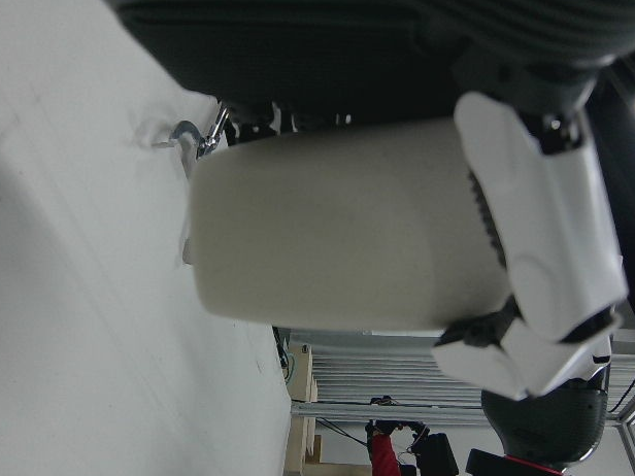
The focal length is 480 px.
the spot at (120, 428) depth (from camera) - 42.5 centimetres
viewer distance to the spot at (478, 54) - 7.5 centimetres
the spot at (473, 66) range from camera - 7.7 centimetres
